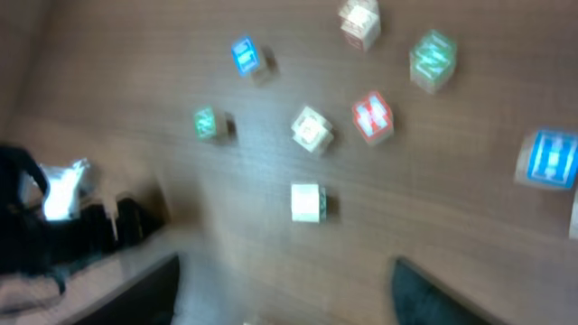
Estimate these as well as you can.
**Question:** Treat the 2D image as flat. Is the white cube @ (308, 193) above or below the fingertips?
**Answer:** above

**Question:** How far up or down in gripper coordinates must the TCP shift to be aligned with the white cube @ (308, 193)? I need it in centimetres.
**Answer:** down 8.6

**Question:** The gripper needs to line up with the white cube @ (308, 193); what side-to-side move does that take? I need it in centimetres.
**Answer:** right 2.2

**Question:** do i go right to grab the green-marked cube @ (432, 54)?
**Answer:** yes

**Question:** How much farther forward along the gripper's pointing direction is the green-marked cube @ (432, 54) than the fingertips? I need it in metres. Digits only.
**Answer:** 0.223

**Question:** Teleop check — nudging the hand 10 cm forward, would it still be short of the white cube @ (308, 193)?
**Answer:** yes

